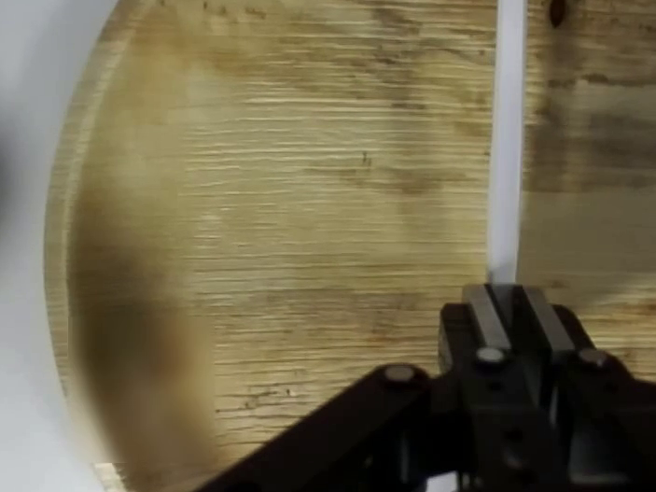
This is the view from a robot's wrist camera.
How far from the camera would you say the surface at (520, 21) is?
Around 6 in
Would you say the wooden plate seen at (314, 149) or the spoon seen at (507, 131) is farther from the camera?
The wooden plate
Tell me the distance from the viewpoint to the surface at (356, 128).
Around 7 in
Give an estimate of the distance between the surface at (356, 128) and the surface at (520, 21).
Around 2 in
